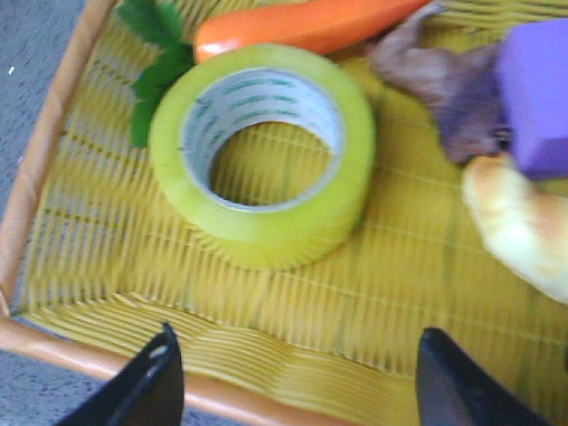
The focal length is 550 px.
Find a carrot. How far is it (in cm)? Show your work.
Location: (327, 25)
Edge pixels: (194, 47), (419, 7)
Apparent size = sqrt((419 - 194)^2 + (47 - 7)^2) = 229 px
Actual size ≈ 13.2 cm
Distance = focal length * actual size / apparent size = 550 * 13.2 / 229 = 31.7 cm
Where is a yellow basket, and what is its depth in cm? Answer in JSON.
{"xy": [302, 352], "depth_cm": 27.0}
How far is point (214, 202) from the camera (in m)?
0.260
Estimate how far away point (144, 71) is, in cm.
29.7
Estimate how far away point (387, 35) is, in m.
0.323
